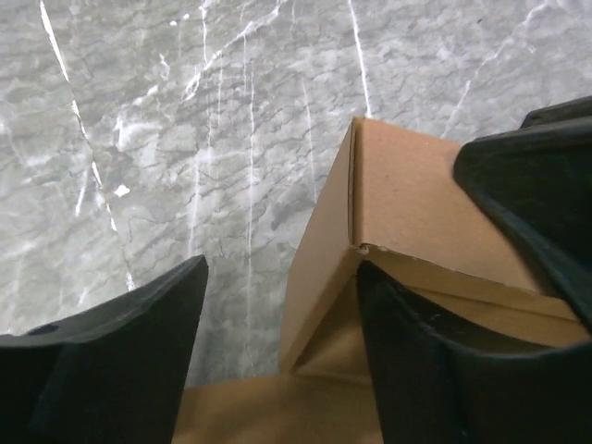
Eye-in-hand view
1. Figure out whether the plain brown cardboard paper box at pixel 391,208 lies left or right of the hand.
Pretty sure it's right.
2. Can you tell how far the plain brown cardboard paper box at pixel 391,208 is from the camera? Report lengths in cm. A rough figure will do.
9 cm, roughly.
